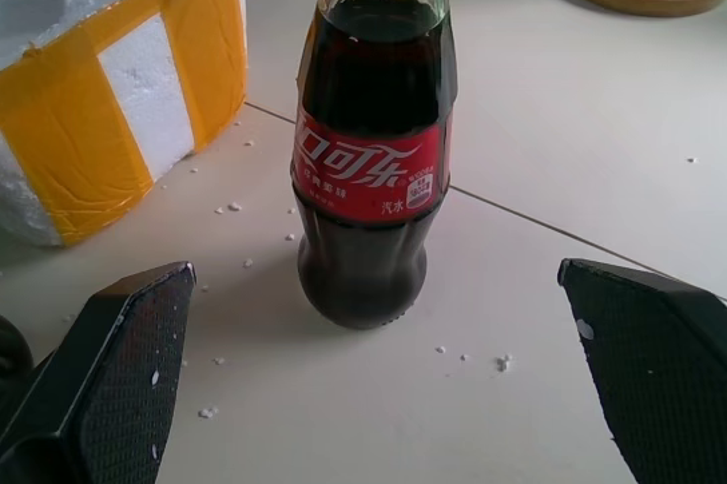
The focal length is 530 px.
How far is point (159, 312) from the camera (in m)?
0.08
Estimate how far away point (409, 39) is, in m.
0.13
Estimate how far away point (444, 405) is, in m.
0.21
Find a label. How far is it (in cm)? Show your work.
Location: (362, 179)
Opposite edges: (293, 163), (447, 175)
Size in the image = √((447 − 293)² + (175 − 163)²) = 154 px
Physical size ≈ 4.8 cm
Distance from the camera = focal length × physical size ÷ size in the image = 530 × 4.8 ÷ 154 = 16.5 cm
